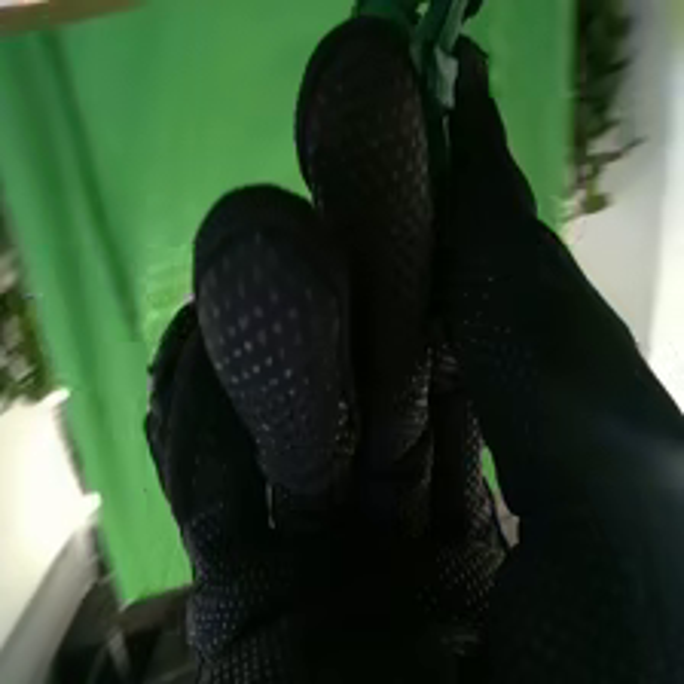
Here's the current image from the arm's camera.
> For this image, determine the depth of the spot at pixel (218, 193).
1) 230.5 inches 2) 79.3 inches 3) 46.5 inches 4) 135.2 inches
3
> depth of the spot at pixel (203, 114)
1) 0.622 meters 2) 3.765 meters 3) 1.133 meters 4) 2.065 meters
3
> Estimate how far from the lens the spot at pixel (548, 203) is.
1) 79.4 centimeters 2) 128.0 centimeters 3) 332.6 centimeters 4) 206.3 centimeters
2
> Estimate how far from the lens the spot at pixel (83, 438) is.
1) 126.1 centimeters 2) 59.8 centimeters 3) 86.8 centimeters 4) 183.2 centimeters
1
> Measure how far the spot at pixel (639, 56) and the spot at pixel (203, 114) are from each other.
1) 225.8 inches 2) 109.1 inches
2
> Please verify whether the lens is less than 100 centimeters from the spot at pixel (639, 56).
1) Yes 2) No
2
